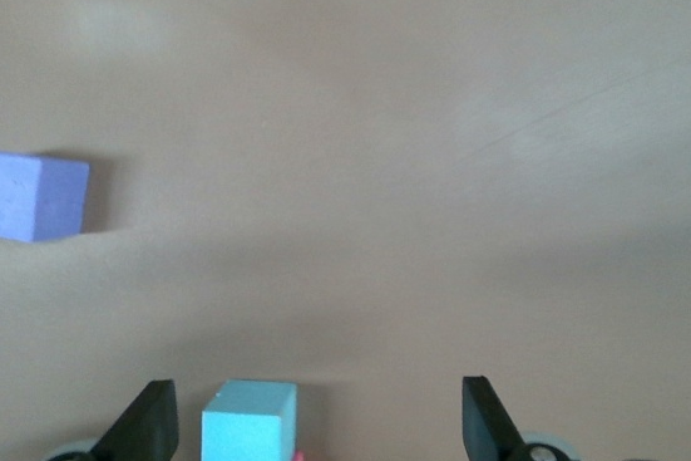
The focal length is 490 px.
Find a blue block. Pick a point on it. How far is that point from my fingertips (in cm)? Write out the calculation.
Where the fingertips would meet: pixel (322, 383), depth ≈ 16.4 cm
Blue block: pixel (18, 197), depth ≈ 35.3 cm
Forward = object depth − fingertip depth = 35.3 − 16.4 = 18.9 cm
Right of the fingertips ≈ -23.6 cm
Down from the fingertips ≈ -6.6 cm
Straight-line distance = √(forward² + right² + down²) = √(18.9² + (-23.6)² + (-6.6)²) = 30.9 cm
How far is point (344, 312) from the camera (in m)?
0.403
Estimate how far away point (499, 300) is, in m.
0.397
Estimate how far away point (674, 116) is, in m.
0.386
